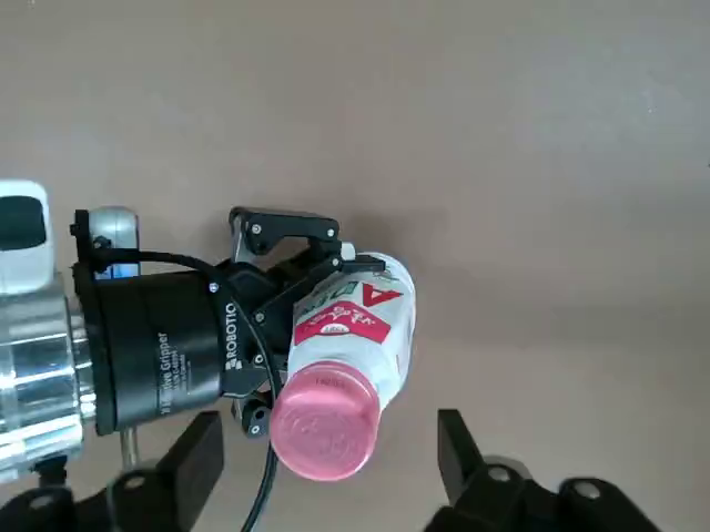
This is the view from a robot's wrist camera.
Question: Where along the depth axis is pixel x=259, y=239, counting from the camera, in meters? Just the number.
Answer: 0.237

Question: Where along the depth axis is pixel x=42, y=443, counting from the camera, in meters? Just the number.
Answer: 0.166

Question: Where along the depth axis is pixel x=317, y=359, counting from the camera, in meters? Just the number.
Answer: 0.183

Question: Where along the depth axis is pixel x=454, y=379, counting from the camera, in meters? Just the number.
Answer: 0.356

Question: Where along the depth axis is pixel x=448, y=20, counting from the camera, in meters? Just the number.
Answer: 0.302

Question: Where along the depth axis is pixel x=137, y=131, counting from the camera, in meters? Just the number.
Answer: 0.346

